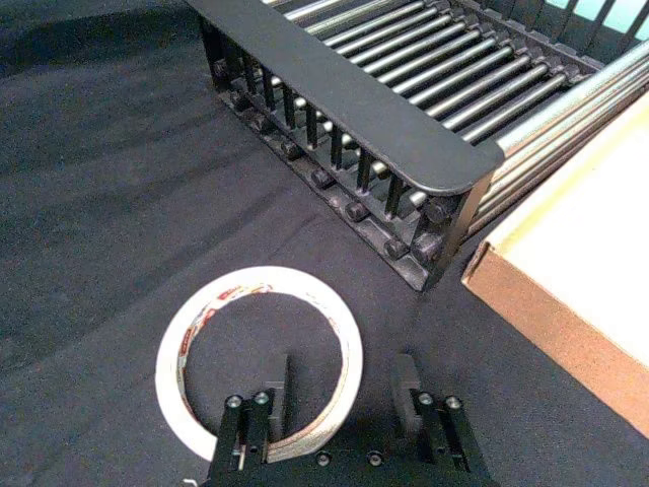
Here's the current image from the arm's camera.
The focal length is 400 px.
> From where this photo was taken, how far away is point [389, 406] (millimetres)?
179 millimetres
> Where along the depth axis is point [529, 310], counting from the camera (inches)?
7.2 inches
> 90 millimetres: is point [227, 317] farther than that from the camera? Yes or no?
yes
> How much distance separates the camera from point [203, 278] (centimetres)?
21.7 centimetres
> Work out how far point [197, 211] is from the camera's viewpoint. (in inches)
9.6 inches
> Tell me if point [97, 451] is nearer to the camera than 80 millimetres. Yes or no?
no
